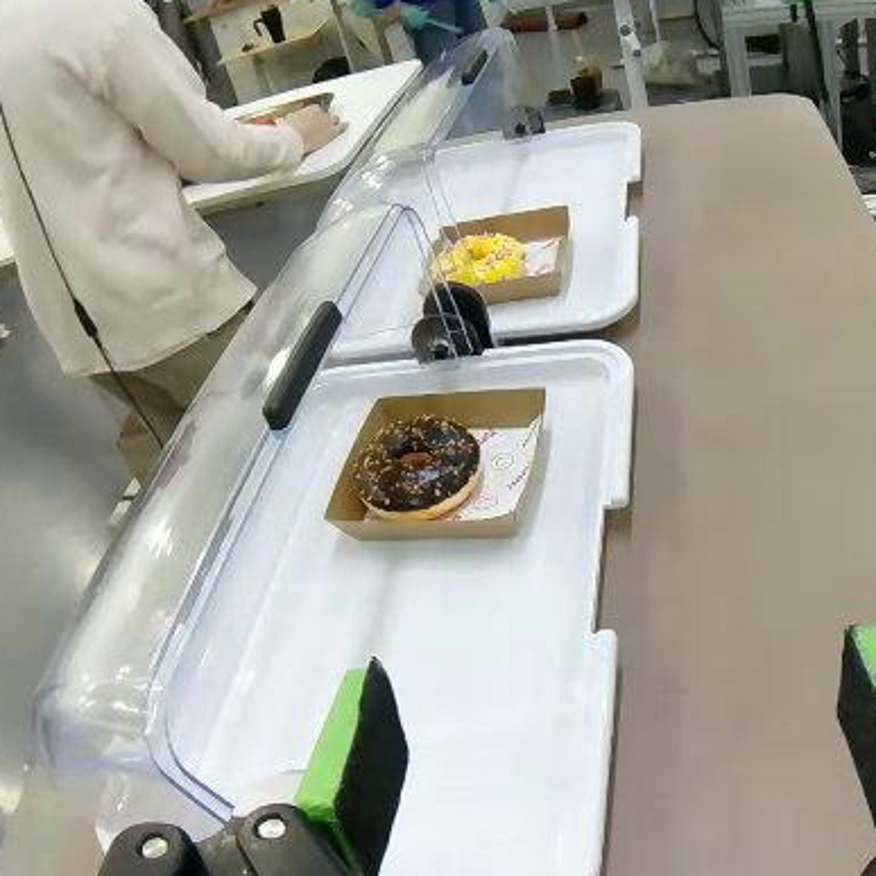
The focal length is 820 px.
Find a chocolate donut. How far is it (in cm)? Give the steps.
Position in the image: (417, 471)
Opposite edges: (356, 467), (481, 467)
Span in pixels = 481 − 356 = 125 px
Actual span ≈ 9.1 cm
Depth = focal length × actual span ÷ span in pixels = 820 × 9.1 ÷ 125 = 59.7 cm
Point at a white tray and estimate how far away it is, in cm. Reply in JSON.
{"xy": [487, 641], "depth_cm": 48.7}
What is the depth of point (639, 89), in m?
2.462
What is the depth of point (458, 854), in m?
0.385
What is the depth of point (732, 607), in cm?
47.7
